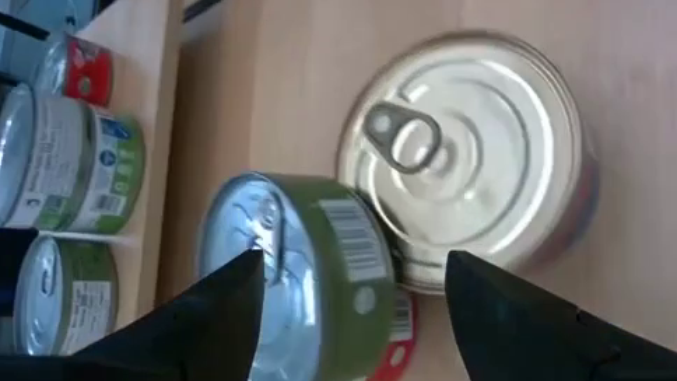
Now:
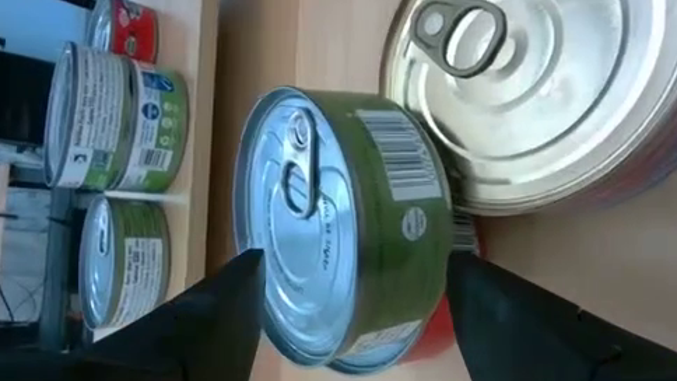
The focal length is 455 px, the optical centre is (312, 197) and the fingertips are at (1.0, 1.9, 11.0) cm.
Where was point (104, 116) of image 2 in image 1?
[61, 163]
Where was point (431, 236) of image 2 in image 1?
[377, 310]
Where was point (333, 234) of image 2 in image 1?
[296, 305]
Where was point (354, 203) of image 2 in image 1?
[318, 283]
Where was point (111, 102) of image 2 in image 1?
[69, 150]
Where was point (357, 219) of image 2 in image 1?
[320, 296]
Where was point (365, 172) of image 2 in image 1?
[327, 257]
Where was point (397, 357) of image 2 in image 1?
out of view
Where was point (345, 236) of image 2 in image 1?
[308, 308]
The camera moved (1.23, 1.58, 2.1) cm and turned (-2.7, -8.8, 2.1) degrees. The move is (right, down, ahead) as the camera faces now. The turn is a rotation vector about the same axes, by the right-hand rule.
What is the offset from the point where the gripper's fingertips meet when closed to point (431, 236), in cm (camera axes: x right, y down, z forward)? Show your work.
Match in image 1: (377, 310)
Lens distortion: small
Without the rotation = (377, 310) rotated by (2.7, 8.8, -2.1) degrees = (453, 287)
Parallax in y = 287 - 236 = 51 px
Pixels from centre = 287 - 197 = 90 px
Depth = (focal length · move down - pixels from centre · move ahead) / parallax = (455 · 1.58 - 90 · 2.1) / 51 = (718.9 - 189) / 51 = 529.9 / 51 = 10.4 cm
Right of the camera = (x - centre x) · depth / focal length = (431 - 312) · 10.4 / 455 = 2.7 cm
Down from the camera = (y - centre y) · depth / focal length = (236 - 197) · 10.4 / 455 = 0.9 cm
From the fingertips = (right, down, depth) - fingertips = (2.7, 0.9, 10.4) - (1.0, 1.9, 11.0) = (1.7, -1.0, -0.6) cm
Between the fingers? maybe
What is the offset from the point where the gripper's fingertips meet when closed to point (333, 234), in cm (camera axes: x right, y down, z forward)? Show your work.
Match in image 1: (296, 305)
Lens distortion: small
Without the rotation = (296, 305) rotated by (2.7, 8.8, -2.1) degrees = (370, 282)
Parallax in y = 282 - 234 = 48 px
Pixels from centre = 282 - 197 = 85 px
Depth = (focal length · move down - pixels from centre · move ahead) / parallax = (455 · 1.58 - 85 · 2.1) / 48 = (718.9 - 178.5) / 48 = 540.4 / 48 = 11.3 cm
Right of the camera = (x - centre x) · depth / focal length = (333 - 312) · 11.3 / 455 = 0.5 cm
Down from the camera = (y - centre y) · depth / focal length = (234 - 197) · 11.3 / 455 = 0.9 cm
From the fingertips = (right, down, depth) - fingertips = (0.5, 0.9, 11.3) - (1.0, 1.9, 11.0) = (-0.5, -1.0, 0.3) cm
Between the fingers? maybe
